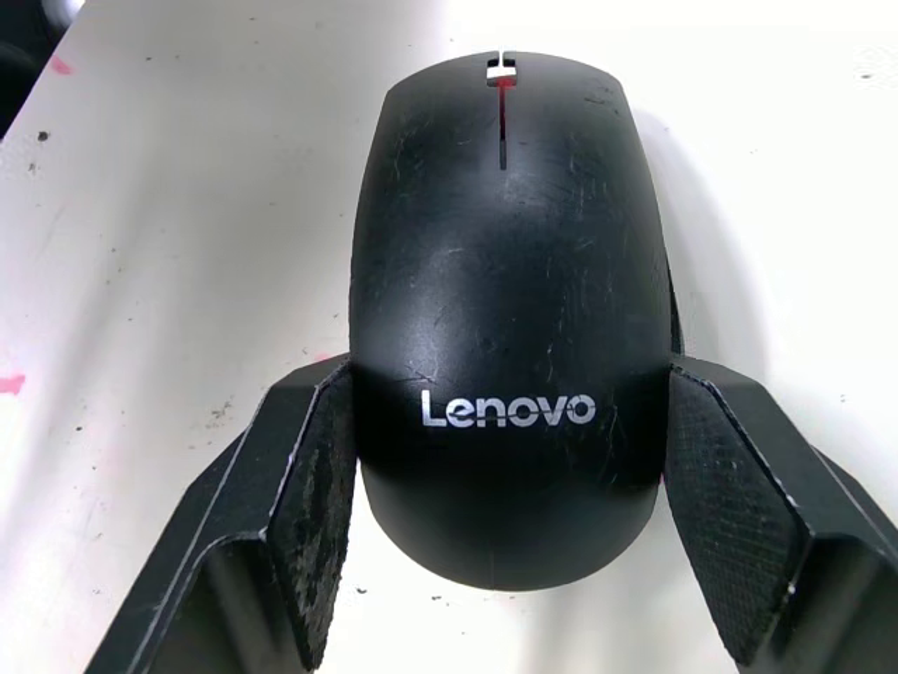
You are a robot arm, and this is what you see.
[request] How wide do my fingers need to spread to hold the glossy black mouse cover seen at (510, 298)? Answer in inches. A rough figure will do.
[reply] 2 in
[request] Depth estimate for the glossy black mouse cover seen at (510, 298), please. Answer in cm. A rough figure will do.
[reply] 8 cm
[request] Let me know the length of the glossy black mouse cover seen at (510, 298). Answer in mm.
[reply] 102 mm
